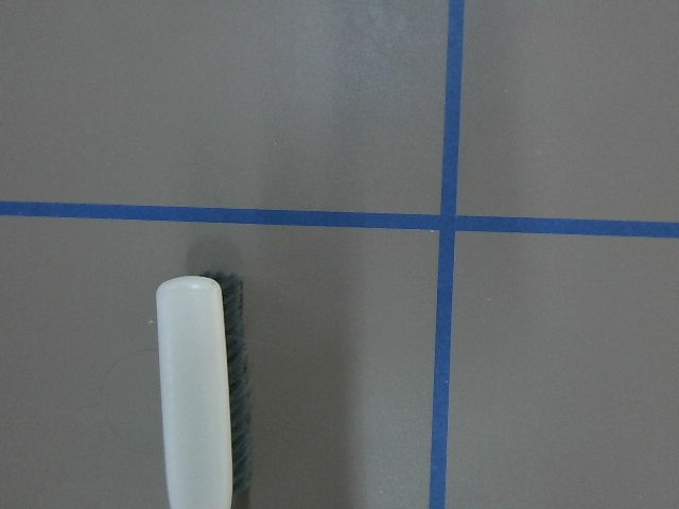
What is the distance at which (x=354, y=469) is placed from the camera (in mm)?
320

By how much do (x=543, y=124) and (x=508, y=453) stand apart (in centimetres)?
21.1

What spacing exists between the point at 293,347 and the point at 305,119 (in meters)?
0.152

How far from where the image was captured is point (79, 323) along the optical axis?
0.337 m

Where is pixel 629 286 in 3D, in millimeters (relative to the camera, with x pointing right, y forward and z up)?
(182, 309, -21)

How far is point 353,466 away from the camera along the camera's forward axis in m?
0.320

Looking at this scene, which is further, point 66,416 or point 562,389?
point 66,416

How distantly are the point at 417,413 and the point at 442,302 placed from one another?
0.241ft

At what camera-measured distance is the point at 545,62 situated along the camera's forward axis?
12.36 inches

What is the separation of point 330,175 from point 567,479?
0.809 ft

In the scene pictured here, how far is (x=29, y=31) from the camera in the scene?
13.45 inches

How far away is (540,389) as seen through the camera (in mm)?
312

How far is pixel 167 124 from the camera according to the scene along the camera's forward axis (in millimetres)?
333

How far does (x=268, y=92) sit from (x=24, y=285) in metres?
0.216

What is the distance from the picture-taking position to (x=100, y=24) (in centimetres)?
33.8

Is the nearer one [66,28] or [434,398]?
[434,398]

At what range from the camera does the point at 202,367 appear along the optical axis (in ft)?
0.905

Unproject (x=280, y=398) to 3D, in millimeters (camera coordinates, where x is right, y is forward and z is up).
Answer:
(-40, 325, -96)

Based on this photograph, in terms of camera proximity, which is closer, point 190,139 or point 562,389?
point 562,389

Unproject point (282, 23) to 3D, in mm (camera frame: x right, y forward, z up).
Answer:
(-39, 328, 153)

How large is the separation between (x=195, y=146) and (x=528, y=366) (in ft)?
0.859
